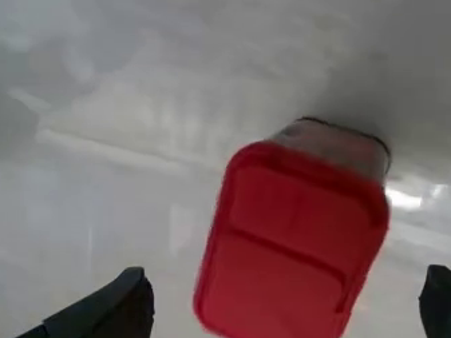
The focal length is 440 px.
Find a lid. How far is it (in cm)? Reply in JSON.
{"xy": [300, 222], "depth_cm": 10.0}
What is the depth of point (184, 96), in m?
0.18
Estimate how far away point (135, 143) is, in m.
0.19
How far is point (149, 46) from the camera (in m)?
0.18
